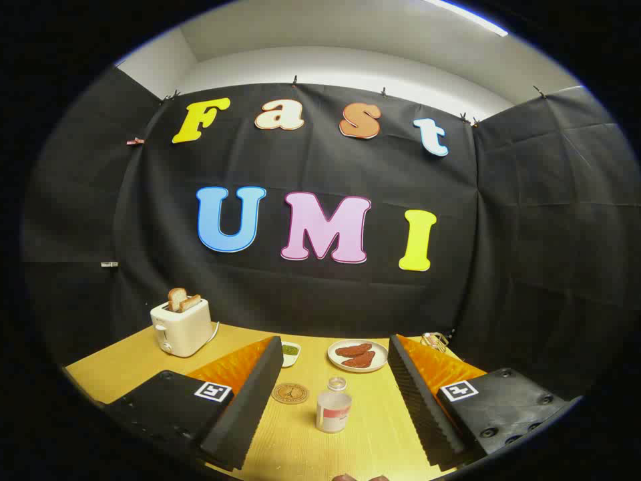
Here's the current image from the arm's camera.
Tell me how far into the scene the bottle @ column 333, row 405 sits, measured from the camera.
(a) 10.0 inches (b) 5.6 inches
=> (a) 10.0 inches
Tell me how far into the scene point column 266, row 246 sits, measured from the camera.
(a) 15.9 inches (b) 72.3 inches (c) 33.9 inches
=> (c) 33.9 inches
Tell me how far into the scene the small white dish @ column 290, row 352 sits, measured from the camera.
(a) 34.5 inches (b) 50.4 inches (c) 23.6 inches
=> (c) 23.6 inches
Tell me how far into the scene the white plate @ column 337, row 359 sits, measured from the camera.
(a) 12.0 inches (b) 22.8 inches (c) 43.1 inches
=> (b) 22.8 inches
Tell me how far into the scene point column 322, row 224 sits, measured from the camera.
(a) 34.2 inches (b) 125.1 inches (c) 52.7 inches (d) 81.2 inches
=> (a) 34.2 inches
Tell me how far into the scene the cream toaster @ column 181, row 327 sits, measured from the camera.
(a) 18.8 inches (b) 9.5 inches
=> (a) 18.8 inches
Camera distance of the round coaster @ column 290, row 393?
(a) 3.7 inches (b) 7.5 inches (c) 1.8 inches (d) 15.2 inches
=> (d) 15.2 inches
